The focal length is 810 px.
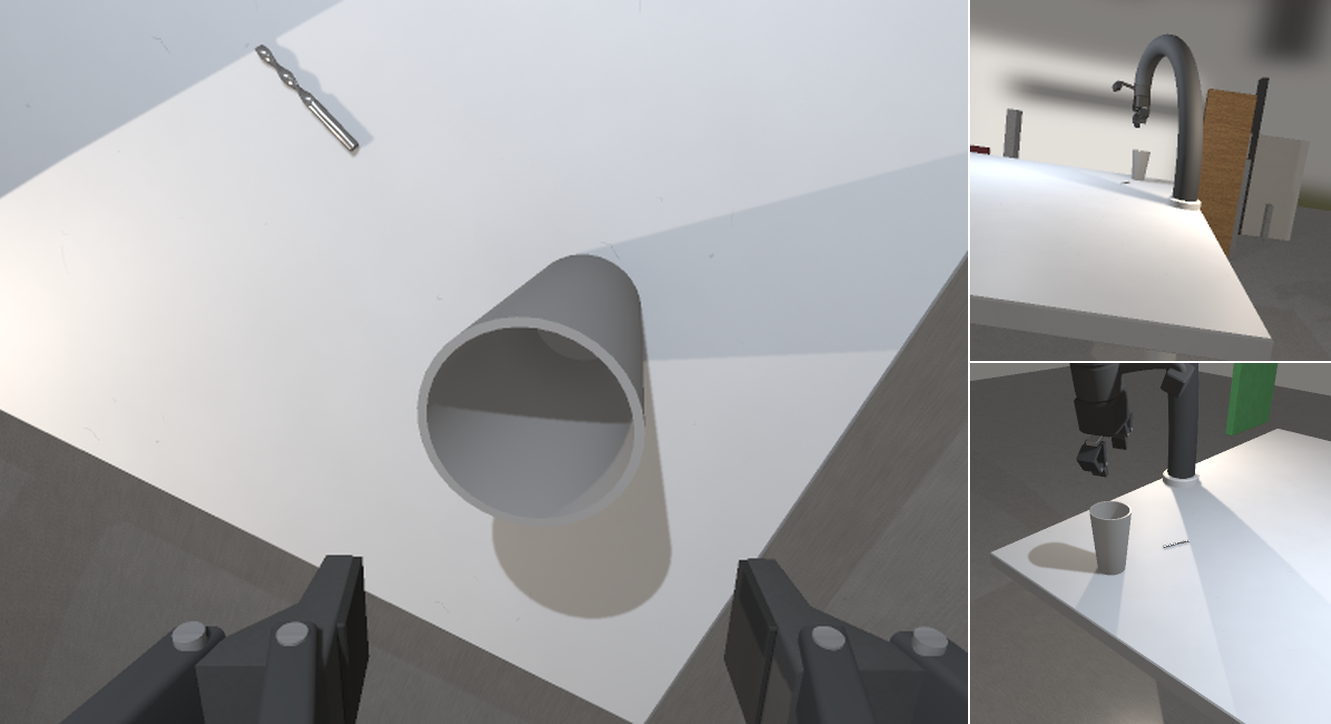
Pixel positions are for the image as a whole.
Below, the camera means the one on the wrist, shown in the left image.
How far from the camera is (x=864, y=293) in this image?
30.9 cm

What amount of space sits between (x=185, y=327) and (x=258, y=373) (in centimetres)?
4.2

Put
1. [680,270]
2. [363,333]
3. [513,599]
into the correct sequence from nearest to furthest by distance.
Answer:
[680,270], [363,333], [513,599]

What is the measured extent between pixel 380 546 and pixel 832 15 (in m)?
0.31

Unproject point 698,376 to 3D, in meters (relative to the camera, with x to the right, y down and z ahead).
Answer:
(0.090, 0.006, 0.339)

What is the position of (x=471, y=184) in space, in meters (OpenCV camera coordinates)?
(-0.005, -0.073, 0.334)

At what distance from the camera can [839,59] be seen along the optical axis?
28.3cm

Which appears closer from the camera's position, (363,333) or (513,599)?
(363,333)

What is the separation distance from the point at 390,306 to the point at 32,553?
1410mm

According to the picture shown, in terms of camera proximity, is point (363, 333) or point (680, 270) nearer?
point (680, 270)

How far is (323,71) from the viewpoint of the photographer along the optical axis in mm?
333

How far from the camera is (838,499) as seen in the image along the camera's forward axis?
1.05 meters

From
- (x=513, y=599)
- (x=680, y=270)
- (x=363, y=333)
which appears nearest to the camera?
(x=680, y=270)

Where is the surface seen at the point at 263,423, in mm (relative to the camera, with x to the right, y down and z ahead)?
(-109, 30, 406)

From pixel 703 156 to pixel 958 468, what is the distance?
2.878ft

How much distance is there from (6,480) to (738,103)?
1491 millimetres

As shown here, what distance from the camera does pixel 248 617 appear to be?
1.40 meters

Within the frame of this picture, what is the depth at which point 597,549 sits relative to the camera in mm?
383

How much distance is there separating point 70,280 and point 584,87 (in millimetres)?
268

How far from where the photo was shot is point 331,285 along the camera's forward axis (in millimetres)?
368

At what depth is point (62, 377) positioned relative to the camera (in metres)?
0.43

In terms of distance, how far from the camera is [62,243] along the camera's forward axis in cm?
39.7
